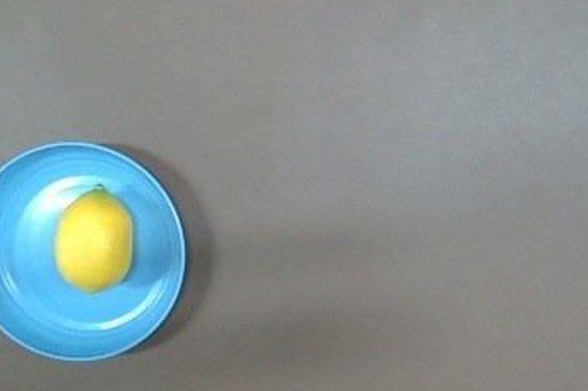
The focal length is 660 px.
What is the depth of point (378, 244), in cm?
60.8
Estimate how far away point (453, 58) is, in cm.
59.5
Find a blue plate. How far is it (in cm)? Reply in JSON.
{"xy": [60, 320], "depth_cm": 60.3}
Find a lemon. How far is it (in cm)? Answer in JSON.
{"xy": [94, 239], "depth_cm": 54.5}
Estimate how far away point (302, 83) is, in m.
0.598
